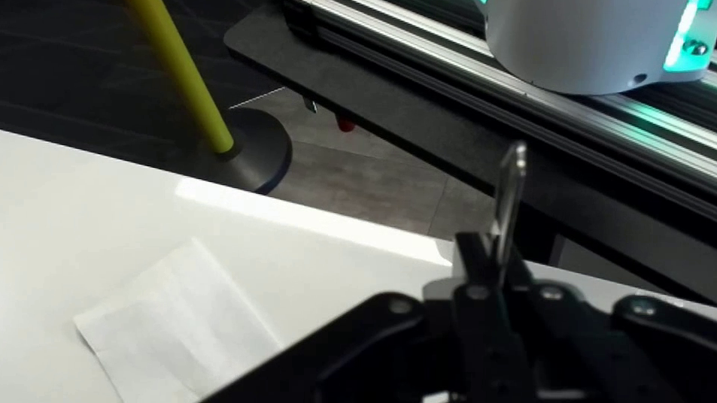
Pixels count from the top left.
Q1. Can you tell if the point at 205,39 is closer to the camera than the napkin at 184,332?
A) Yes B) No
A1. B) No

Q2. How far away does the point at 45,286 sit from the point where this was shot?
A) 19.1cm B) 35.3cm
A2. B) 35.3cm

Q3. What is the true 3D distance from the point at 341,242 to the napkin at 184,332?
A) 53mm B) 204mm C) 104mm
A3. C) 104mm

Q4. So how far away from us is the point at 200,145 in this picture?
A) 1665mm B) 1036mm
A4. A) 1665mm

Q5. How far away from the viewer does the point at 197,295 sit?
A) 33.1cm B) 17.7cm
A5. A) 33.1cm

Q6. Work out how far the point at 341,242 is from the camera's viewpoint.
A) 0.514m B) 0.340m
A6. B) 0.340m

